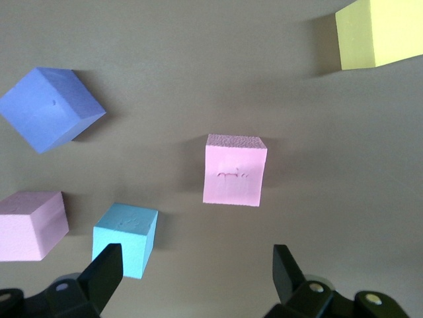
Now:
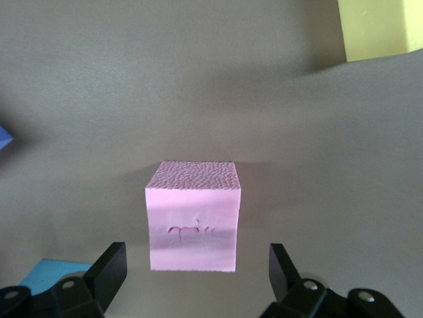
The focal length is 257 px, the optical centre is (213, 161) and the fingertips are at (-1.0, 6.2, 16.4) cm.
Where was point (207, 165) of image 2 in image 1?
[241, 137]
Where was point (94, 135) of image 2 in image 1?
[162, 113]
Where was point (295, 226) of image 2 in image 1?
[301, 188]
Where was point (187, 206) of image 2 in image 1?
[231, 159]
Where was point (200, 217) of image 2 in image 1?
[239, 167]
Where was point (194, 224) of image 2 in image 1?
[235, 171]
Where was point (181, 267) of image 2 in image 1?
[223, 201]
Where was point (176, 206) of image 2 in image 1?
[225, 158]
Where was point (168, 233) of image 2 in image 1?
[217, 177]
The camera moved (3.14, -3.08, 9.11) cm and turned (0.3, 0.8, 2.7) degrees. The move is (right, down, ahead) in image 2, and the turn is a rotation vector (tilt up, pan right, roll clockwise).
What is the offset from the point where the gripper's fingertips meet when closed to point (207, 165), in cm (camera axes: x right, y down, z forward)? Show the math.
In image 1: (241, 137)
Lens distortion: small
With the camera's turn undone = (241, 137) rotated by (-0.3, -0.8, -2.7) degrees = (236, 137)
Parallax in x = 236 - 207 = 29 px
Pixels from centre = 236 - 213 = 23 px
Depth = (focal length * move right - pixels from centre * move ahead) / parallax = (257 * 3.14 - 23 * 9.11) / 29 = (806.98 - 209.53) / 29 = 597.45 / 29 = 20.6 cm
Right of the camera = (x - centre x) * depth / focal length = (207 - 213) * 20.6 / 257 = -0.5 cm
Down from the camera = (y - centre y) * depth / focal length = (165 - 161) * 20.6 / 257 = 0.3 cm
Offset = (right, down, depth) - fingertips = (-0.5, 0.3, 20.6) - (-1.0, 6.2, 16.4) = (0.5, -5.9, 4.2) cm
Is that point where the fingertips would close? no
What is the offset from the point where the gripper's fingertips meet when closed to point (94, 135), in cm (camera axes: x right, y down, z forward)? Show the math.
In image 1: (162, 113)
Lens distortion: small
With the camera's turn undone = (162, 113) rotated by (-0.3, -0.8, -2.7) degrees = (156, 117)
Parallax in x = 156 - 94 = 62 px
Pixels from centre = 156 - 213 = -57 px
Depth = (focal length * move right - pixels from centre * move ahead) / parallax = (257 * 3.14 - (-57) * 9.11) / 62 = (806.98 - (-519.27)) / 62 = 1326.25 / 62 = 21.4 cm
Right of the camera = (x - centre x) * depth / focal length = (94 - 213) * 21.4 / 257 = -9.9 cm
Down from the camera = (y - centre y) * depth / focal length = (135 - 161) * 21.4 / 257 = -2.2 cm
Offset = (right, down, depth) - fingertips = (-9.9, -2.2, 21.4) - (-1.0, 6.2, 16.4) = (-8.9, -8.4, 5.0) cm
Is that point where the fingertips would close? no
